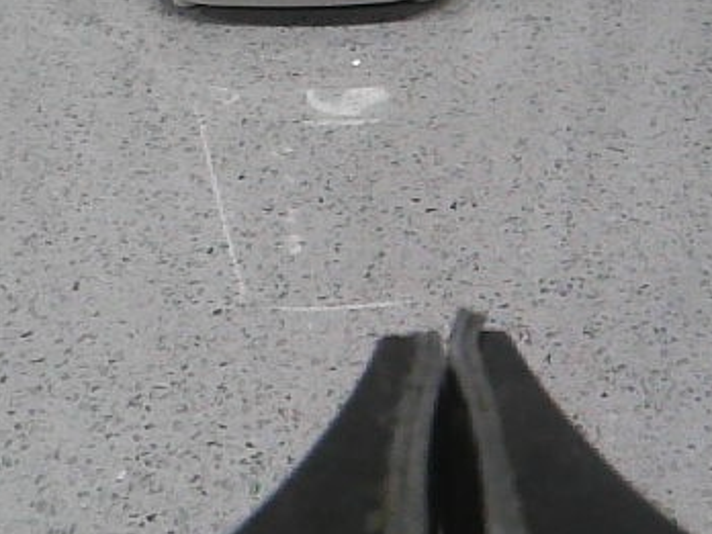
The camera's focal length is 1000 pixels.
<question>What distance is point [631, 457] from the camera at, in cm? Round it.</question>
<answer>approximately 27 cm</answer>
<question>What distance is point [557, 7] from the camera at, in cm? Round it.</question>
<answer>approximately 44 cm</answer>
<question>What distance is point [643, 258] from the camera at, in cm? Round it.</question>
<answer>approximately 32 cm</answer>
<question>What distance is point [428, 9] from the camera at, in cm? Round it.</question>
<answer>approximately 44 cm</answer>
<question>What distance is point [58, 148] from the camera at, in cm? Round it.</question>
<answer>approximately 39 cm</answer>
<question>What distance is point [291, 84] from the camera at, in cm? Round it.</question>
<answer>approximately 41 cm</answer>
